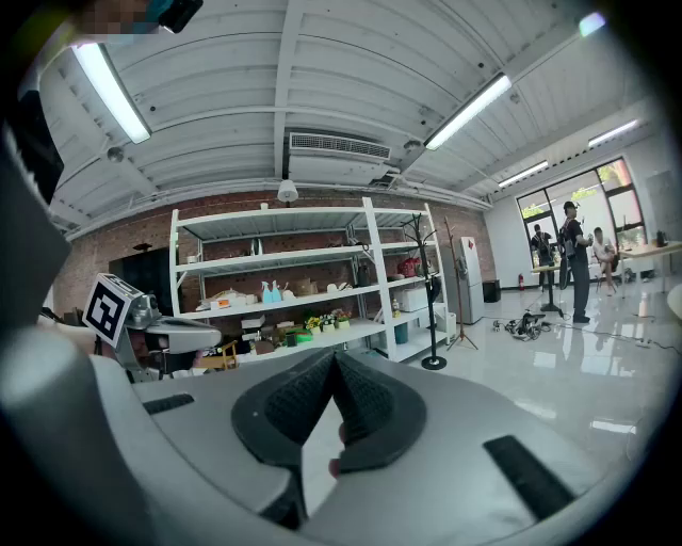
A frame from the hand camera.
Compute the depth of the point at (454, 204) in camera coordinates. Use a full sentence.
Seen from the camera, the point at (454, 204) lies at a depth of 3.29 meters.
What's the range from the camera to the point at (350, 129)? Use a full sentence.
The camera depth at the point at (350, 129) is 1.56 meters.
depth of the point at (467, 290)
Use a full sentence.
The camera depth at the point at (467, 290) is 2.25 meters.
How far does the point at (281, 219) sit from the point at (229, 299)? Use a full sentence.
The straight-line distance between the point at (229, 299) and the point at (281, 219) is 0.97 meters.
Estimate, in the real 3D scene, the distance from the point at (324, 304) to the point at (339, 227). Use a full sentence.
The direct distance between the point at (324, 304) and the point at (339, 227) works out to 1.07 meters.
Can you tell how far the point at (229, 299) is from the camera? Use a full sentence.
The point at (229, 299) is at a depth of 1.41 meters.
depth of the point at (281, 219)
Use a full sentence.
Along the camera's viewing axis, the point at (281, 219) is 1.59 meters out.
